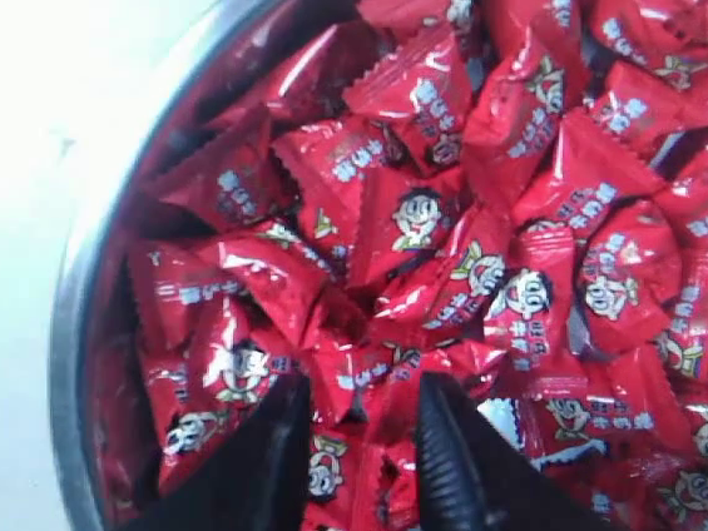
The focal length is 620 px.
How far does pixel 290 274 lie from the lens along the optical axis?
0.466 ft

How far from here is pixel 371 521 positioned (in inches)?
6.45

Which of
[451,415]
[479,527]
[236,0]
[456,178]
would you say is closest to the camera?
[479,527]

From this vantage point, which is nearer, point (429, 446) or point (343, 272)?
point (429, 446)

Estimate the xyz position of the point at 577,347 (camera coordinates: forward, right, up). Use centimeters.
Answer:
(16.7, 6.0, -2.2)

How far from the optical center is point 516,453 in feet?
0.29

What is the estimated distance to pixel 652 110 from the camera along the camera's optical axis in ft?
0.49

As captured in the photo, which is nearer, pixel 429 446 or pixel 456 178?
pixel 429 446

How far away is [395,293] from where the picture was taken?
6.31 inches

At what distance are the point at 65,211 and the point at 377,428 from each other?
0.11 metres

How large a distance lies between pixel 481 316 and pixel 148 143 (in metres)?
0.09

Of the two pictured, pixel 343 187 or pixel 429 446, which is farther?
pixel 343 187

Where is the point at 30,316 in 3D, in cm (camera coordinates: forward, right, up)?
(18.3, -9.3, -1.5)

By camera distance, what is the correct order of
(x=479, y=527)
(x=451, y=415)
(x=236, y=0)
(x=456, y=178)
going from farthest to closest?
1. (x=456, y=178)
2. (x=236, y=0)
3. (x=451, y=415)
4. (x=479, y=527)

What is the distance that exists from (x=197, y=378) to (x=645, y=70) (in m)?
0.14

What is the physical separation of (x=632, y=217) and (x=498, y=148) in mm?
42

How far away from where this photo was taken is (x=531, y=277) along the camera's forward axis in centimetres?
15.8

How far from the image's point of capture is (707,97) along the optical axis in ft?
0.50

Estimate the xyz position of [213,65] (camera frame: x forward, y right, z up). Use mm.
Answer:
(139, -31, 45)

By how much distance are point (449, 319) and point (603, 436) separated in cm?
5.1

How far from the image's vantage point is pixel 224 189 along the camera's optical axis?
146mm

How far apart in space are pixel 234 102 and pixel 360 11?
0.117 ft

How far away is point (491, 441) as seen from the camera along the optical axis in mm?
90
